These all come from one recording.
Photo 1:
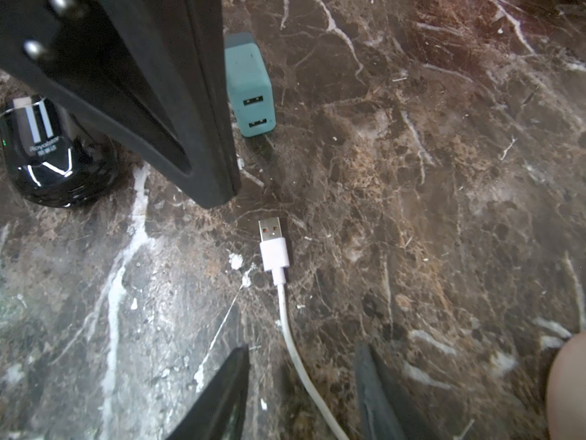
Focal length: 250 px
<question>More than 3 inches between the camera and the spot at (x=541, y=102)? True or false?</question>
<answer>true</answer>
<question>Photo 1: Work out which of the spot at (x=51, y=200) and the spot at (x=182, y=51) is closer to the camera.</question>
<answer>the spot at (x=182, y=51)</answer>
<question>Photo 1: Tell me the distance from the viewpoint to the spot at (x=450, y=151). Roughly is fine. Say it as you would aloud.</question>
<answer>seven inches</answer>
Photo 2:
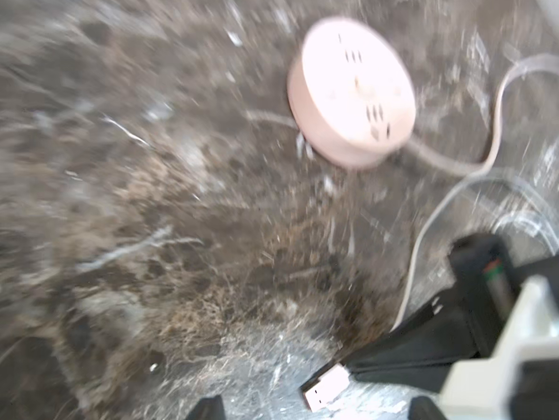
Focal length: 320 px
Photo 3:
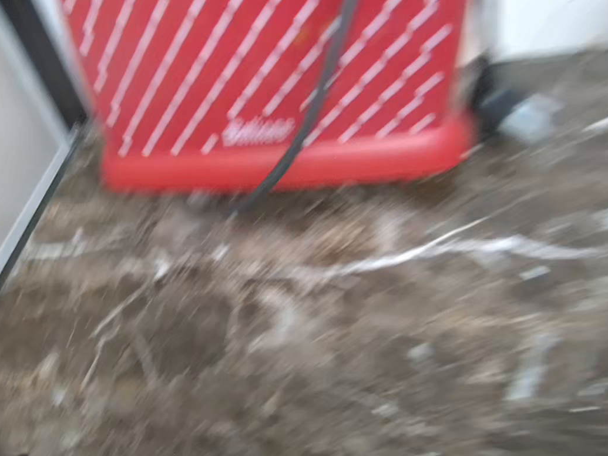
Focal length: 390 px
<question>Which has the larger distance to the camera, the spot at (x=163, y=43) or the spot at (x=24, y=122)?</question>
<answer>the spot at (x=24, y=122)</answer>
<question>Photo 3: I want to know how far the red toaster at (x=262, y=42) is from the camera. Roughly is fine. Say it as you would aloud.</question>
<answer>nine inches</answer>
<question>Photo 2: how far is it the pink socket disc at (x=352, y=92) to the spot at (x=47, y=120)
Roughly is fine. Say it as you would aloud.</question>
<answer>seven inches</answer>
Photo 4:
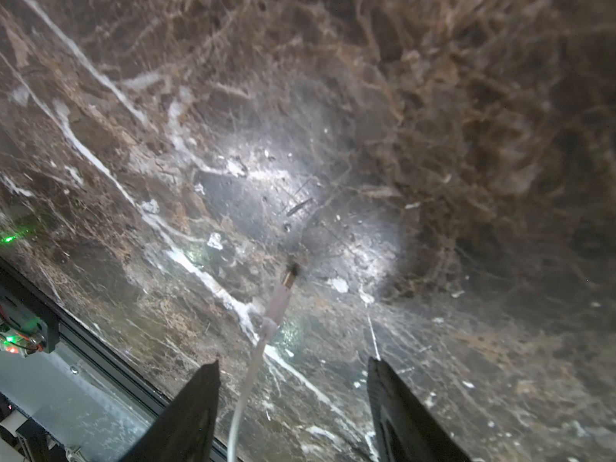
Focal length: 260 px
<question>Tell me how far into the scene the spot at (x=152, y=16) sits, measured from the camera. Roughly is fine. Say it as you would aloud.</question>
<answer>four inches</answer>
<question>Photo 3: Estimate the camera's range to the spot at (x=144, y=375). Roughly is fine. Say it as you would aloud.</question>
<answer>nine inches</answer>
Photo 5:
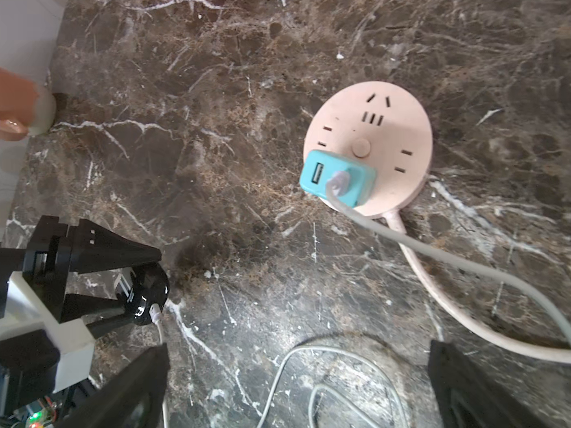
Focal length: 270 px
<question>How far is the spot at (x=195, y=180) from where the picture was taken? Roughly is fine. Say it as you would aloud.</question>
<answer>thirteen inches</answer>
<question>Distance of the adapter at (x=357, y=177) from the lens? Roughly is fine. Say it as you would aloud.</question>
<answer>six inches</answer>
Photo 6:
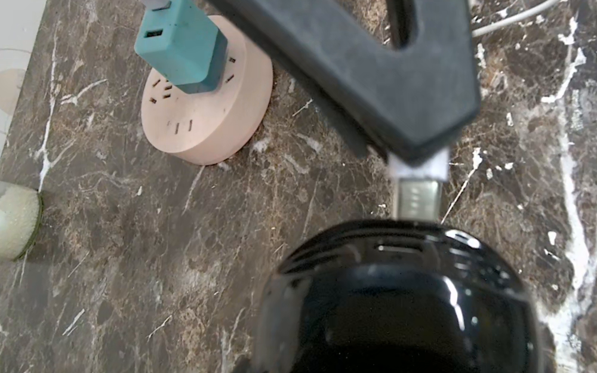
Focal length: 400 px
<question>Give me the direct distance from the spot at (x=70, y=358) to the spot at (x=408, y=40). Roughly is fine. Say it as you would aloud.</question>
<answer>fifteen inches</answer>
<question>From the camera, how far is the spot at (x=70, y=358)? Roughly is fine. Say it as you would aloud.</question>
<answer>fourteen inches</answer>
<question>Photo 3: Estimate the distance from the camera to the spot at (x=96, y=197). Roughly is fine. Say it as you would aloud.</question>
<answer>thirteen inches</answer>
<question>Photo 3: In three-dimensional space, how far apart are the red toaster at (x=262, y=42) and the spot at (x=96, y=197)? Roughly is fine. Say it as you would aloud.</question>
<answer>eight inches</answer>
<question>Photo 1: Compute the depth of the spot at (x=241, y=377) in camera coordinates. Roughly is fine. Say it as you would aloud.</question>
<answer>three inches</answer>
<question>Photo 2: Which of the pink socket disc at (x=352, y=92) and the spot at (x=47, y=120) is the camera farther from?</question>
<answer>the pink socket disc at (x=352, y=92)</answer>
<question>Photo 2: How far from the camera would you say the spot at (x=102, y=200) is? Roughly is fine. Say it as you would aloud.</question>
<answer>seven inches</answer>
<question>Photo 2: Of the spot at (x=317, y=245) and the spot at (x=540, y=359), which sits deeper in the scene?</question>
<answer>the spot at (x=317, y=245)</answer>
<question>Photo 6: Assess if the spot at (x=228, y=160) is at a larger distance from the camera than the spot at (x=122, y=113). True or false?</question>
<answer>false</answer>
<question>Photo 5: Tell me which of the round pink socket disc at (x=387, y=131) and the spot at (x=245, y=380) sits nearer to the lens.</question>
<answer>the round pink socket disc at (x=387, y=131)</answer>
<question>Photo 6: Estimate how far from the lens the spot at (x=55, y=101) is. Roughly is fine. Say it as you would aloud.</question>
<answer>nineteen inches</answer>
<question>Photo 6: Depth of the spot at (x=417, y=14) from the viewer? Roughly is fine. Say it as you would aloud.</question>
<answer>two inches</answer>
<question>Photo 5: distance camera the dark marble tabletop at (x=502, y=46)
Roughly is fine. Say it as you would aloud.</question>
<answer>eight inches</answer>
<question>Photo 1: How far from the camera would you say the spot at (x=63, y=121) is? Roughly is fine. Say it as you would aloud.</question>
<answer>six inches</answer>
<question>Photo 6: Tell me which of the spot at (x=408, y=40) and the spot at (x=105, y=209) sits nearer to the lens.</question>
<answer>the spot at (x=408, y=40)</answer>
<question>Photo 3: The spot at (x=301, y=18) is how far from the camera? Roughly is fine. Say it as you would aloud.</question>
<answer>nine inches</answer>
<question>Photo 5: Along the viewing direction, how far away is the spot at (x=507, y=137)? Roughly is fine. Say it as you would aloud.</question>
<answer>seven inches</answer>
